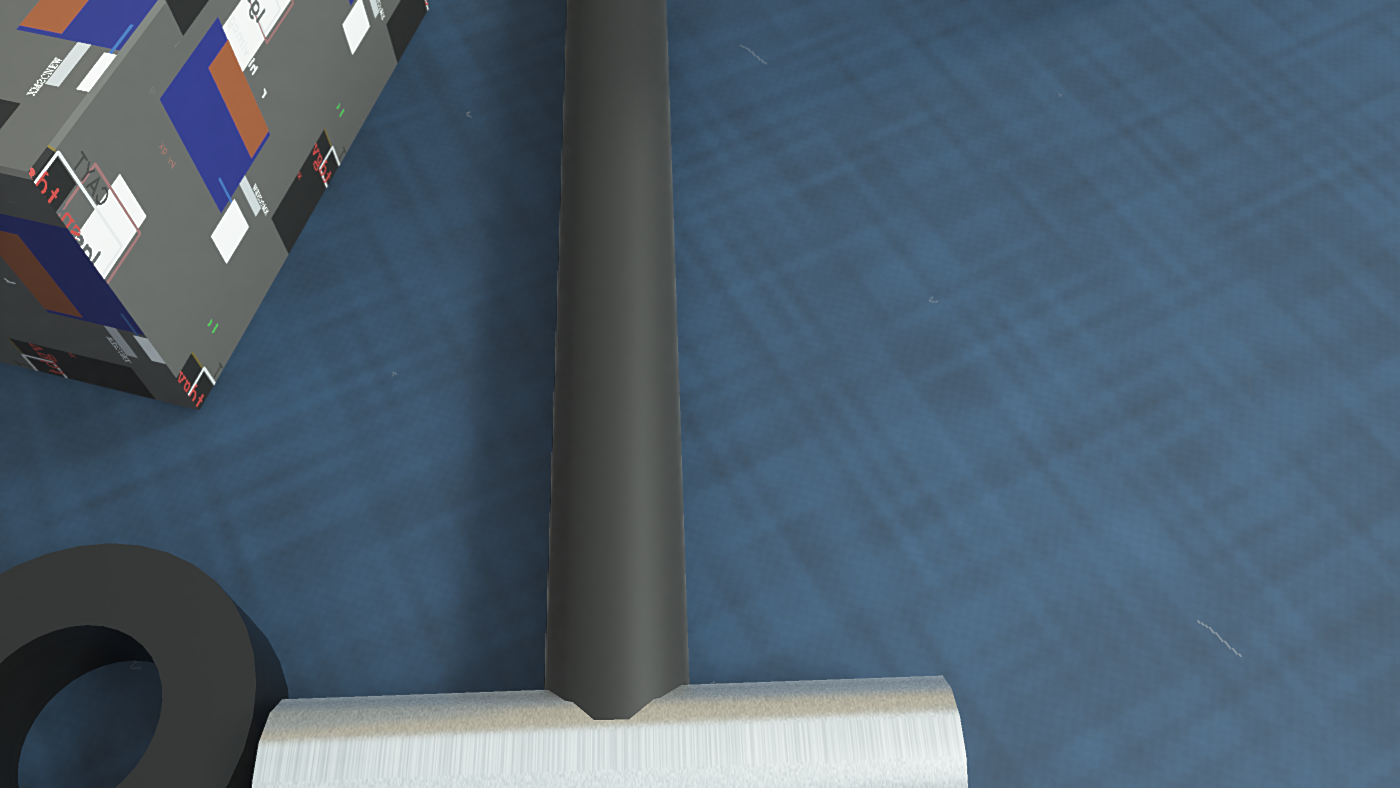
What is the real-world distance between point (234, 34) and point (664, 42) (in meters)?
0.098

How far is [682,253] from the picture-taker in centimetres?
26.2

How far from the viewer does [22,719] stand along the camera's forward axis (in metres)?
0.203

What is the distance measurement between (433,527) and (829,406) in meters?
0.085

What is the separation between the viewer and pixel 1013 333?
25.1 cm

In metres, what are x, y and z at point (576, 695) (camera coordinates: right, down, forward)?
(-0.020, 0.049, 0.185)

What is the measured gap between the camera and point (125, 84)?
195 mm

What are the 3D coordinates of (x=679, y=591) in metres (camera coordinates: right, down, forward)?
(-0.004, 0.035, 0.200)

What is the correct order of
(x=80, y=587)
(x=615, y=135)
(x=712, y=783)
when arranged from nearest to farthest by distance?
(x=712, y=783)
(x=80, y=587)
(x=615, y=135)

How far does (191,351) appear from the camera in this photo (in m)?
0.231

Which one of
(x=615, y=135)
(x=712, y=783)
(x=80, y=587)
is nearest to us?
(x=712, y=783)

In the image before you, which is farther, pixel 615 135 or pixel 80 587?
pixel 615 135

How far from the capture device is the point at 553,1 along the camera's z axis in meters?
0.307

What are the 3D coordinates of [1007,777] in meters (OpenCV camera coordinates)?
(0.054, 0.068, 0.202)

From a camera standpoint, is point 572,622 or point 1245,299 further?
point 1245,299

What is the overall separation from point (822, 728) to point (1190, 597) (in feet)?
0.281

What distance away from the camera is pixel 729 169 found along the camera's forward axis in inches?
10.86

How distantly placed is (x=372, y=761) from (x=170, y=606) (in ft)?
0.164

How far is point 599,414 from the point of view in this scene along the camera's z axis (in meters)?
0.211

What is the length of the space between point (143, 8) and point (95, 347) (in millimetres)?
68

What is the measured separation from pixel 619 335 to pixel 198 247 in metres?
0.086

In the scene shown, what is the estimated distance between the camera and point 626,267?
0.228 meters
